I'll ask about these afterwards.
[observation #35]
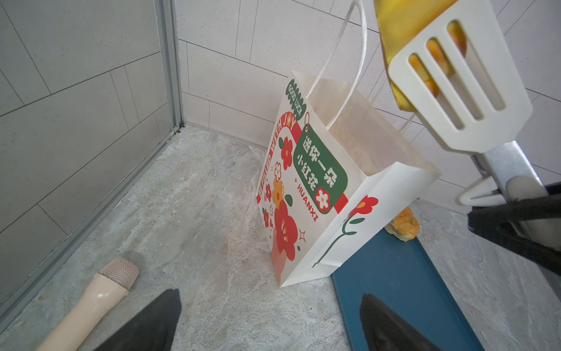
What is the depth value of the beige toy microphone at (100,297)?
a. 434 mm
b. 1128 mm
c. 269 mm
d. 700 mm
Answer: c
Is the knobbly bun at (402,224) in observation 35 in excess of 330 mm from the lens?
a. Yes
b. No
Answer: a
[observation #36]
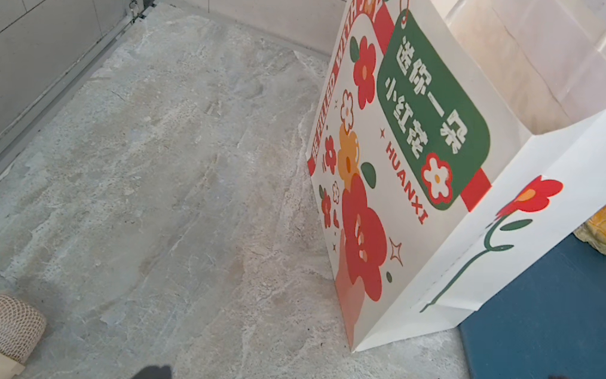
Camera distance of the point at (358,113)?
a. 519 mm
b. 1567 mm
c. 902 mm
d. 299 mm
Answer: d
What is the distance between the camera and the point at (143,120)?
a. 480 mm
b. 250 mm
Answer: a
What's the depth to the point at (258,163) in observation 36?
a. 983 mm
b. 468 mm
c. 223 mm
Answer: b
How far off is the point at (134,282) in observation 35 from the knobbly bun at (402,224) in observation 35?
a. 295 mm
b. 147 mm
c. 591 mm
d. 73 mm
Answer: c
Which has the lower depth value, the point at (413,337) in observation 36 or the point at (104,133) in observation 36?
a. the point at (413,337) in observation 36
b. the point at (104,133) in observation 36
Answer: a
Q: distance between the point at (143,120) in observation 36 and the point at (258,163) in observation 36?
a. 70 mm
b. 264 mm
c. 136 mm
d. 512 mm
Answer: c
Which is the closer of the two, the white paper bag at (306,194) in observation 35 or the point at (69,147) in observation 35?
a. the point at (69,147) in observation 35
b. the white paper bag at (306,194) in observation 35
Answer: b
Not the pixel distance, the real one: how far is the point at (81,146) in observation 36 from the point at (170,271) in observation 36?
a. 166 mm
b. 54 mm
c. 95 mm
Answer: a
